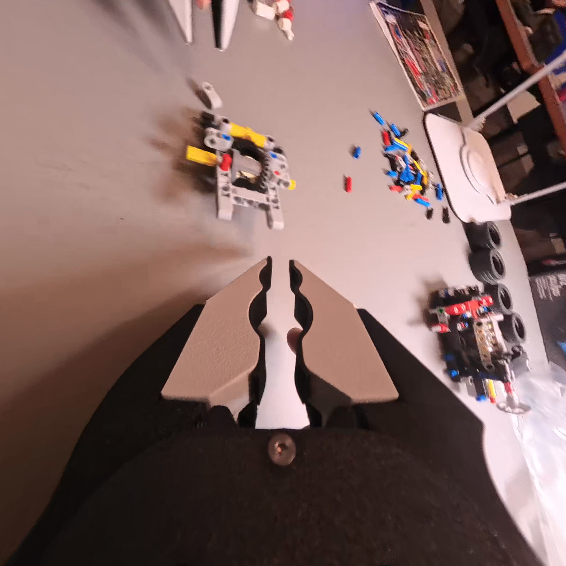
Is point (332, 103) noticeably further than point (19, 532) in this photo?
Yes

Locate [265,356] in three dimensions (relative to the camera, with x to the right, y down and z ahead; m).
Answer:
(-0.011, 0.047, 0.150)

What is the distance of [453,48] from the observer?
1615mm

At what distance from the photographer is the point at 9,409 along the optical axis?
0.315 feet

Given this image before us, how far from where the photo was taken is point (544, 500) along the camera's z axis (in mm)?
237

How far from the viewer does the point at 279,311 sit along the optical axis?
0.543 ft

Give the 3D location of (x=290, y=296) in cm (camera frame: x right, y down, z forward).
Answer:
(0.6, 1.0, 17.3)

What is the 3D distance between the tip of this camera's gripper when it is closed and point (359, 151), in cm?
16.7

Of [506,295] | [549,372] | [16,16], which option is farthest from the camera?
[549,372]

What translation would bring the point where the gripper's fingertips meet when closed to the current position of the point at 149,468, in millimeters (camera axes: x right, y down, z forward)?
(-26, 51, -106)

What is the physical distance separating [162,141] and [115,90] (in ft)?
0.119

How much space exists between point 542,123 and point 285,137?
1.726m

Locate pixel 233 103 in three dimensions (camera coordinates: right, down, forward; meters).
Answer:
(-0.038, -0.138, 0.182)

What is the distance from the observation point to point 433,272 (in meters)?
0.272

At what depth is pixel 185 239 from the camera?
0.144 meters

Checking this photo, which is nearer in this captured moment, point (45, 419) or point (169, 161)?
point (45, 419)

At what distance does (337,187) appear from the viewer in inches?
8.75

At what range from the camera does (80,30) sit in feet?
0.455

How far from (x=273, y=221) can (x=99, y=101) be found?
12.0cm

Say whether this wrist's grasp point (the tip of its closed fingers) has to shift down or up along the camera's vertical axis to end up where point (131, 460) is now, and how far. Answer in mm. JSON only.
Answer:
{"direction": "down", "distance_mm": 53}

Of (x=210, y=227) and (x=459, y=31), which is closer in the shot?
(x=210, y=227)

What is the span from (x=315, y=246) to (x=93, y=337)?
153mm

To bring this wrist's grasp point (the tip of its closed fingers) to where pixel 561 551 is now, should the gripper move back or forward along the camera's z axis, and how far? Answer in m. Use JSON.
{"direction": "forward", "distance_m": 0.073}

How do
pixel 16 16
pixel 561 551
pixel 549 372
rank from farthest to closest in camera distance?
pixel 549 372 > pixel 561 551 > pixel 16 16

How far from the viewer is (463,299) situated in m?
0.240

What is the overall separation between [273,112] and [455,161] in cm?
31.3

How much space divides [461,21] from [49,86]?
244.0cm
